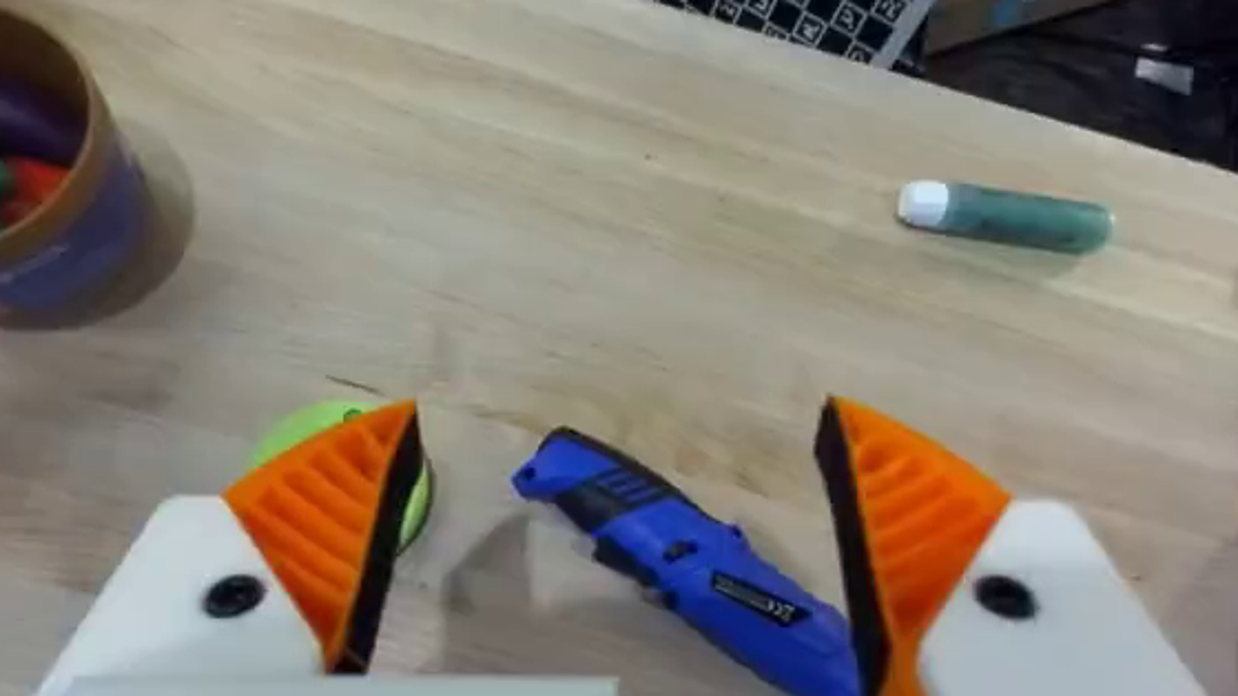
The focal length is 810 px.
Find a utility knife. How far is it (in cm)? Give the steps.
Pixel: (692, 566)
Endpoints: (672, 612), (736, 525)
Apparent size = √((736 - 672)² + (612 - 525)²) = 108 px
Real size ≈ 5.1 cm
Distance = focal length · real size / apparent size = 810 · 5.1 / 108 = 38.2 cm
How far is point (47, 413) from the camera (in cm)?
42.0
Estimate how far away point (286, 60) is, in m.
0.504
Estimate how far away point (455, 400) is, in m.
0.449
